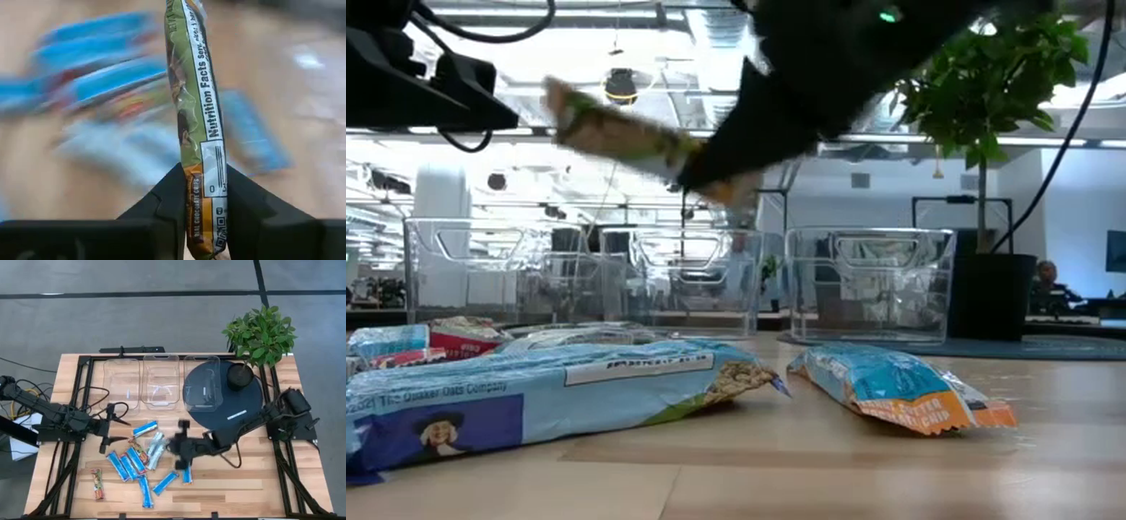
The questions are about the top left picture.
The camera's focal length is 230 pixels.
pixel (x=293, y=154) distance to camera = 27 cm
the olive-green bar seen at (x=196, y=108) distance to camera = 8 cm
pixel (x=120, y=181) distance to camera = 21 cm
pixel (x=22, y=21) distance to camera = 28 cm
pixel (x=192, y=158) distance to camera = 8 cm
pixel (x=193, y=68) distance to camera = 9 cm
